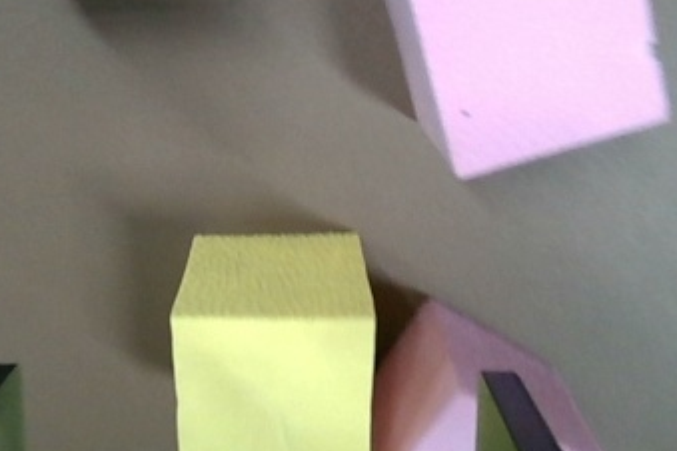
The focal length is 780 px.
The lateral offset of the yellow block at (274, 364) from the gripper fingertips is 0.3 centimetres right.
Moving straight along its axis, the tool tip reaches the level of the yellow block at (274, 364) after 6.2 centimetres.
